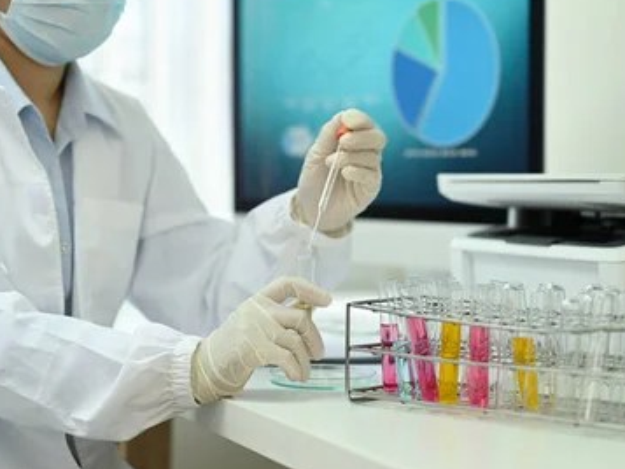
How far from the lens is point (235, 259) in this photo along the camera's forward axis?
4.45ft

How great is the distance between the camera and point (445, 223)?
161 cm

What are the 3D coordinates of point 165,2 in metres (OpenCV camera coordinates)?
(-0.28, -0.45, 2.05)

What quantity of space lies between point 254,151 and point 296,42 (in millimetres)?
202

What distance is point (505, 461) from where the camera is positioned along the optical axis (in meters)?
0.79

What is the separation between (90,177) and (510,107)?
2.00 feet

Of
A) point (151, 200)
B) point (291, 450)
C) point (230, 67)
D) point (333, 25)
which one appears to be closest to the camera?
point (291, 450)

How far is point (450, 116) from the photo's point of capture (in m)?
1.61

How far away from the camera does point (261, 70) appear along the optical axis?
6.02 ft

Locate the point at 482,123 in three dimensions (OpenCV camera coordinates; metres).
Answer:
(0.25, -0.16, 1.56)

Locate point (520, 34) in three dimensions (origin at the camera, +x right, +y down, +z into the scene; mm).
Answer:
(291, -280, 1507)

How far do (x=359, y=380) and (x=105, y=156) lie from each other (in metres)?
0.46

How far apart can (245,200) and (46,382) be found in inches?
36.1

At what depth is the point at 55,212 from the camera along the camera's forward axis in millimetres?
1196

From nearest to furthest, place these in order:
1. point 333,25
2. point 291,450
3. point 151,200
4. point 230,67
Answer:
point 291,450 < point 151,200 < point 333,25 < point 230,67

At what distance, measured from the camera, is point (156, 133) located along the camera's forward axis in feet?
4.75

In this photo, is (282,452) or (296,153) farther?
(296,153)

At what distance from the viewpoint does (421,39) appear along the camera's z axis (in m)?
1.63

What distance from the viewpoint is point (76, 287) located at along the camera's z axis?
124 centimetres

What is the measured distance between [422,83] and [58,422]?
33.8 inches

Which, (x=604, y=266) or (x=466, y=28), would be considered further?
(x=466, y=28)

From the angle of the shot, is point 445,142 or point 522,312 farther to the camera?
point 445,142

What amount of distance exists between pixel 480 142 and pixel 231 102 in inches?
20.2
